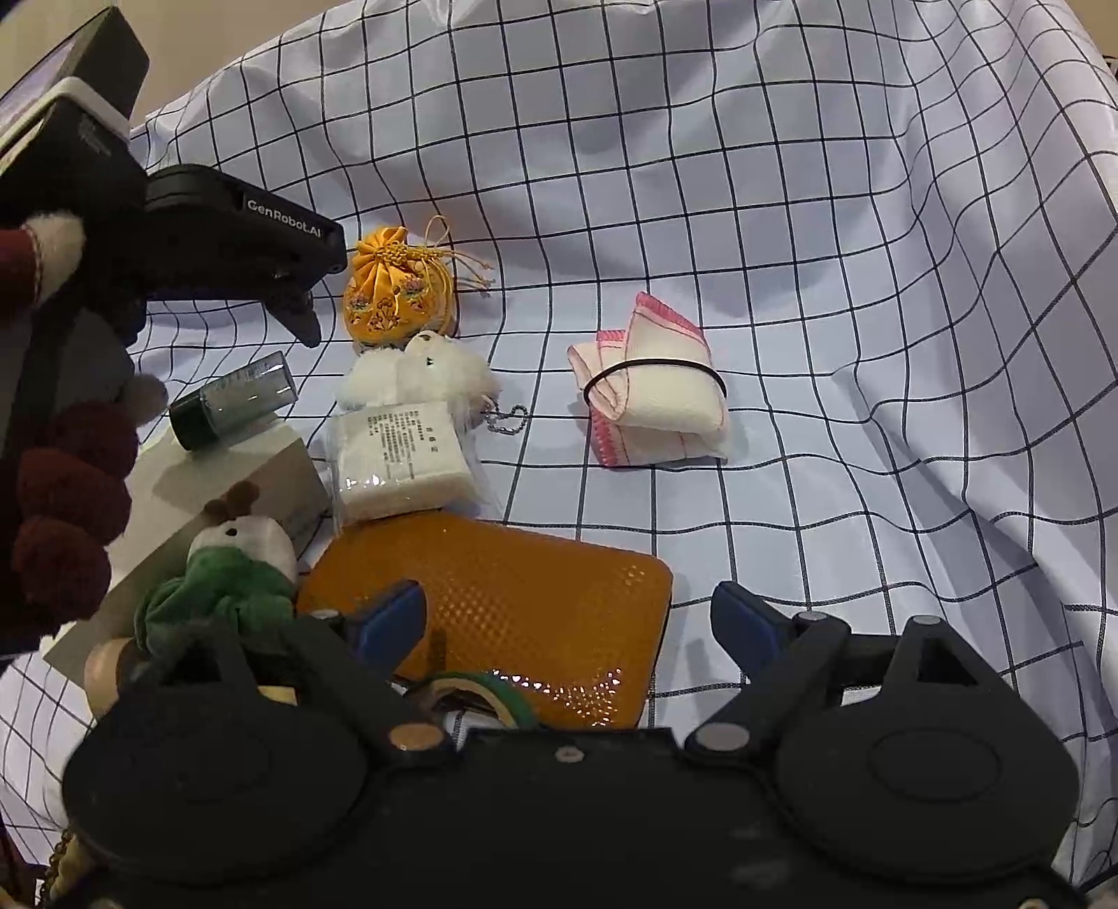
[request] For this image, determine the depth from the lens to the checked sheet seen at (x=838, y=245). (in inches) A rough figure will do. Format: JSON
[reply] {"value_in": 11}
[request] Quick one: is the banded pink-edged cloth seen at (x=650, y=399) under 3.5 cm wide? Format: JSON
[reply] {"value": false}
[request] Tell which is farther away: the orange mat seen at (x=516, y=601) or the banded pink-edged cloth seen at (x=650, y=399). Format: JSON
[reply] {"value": "banded pink-edged cloth"}
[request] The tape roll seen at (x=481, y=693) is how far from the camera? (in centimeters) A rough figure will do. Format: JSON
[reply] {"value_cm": 15}
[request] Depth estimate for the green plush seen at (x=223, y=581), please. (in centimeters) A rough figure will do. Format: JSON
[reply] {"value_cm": 16}
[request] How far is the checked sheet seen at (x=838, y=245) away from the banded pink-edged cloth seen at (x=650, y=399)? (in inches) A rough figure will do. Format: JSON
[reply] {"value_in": 7}
